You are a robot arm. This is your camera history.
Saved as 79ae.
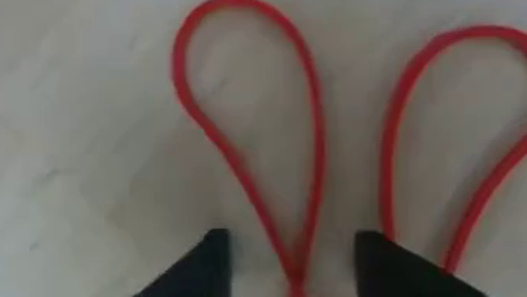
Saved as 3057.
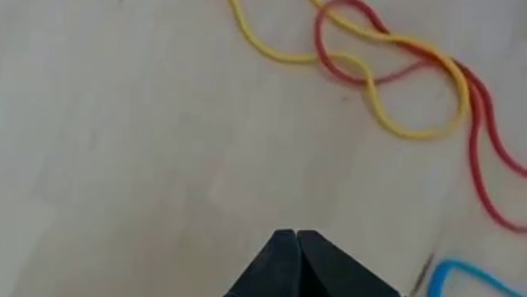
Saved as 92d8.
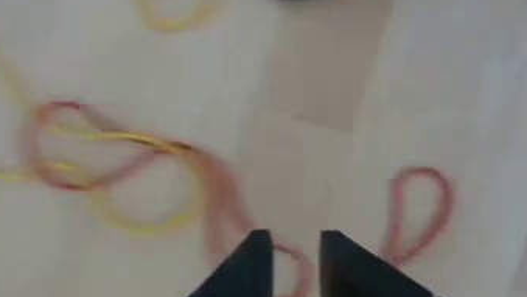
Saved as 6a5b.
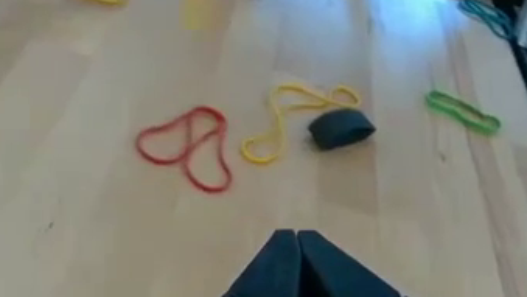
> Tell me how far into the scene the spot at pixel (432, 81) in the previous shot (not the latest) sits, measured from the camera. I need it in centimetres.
I'd say 23.2 cm.
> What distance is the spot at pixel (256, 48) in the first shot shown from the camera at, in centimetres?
Close to 8.4 cm.
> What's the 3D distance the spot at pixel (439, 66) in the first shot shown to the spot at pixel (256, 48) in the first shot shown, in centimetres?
It comes to 3.0 cm.
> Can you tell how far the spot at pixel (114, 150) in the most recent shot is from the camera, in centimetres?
Estimated at 32.8 cm.
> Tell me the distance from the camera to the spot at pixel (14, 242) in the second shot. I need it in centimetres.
Looks like 17.6 cm.
